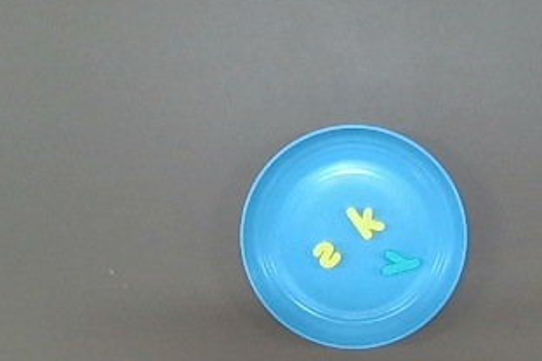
Question: How wide is the blue plate near (351, 233) from the gripper's point of view?
Answer: approximately 0.197 m

